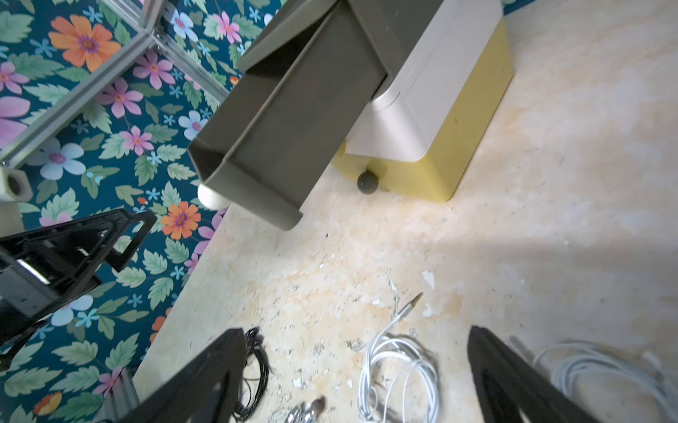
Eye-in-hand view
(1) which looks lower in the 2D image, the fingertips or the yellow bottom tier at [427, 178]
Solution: The fingertips
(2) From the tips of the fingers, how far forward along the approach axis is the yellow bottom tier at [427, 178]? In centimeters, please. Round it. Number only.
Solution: 17
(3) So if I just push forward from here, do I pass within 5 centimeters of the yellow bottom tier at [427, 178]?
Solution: No
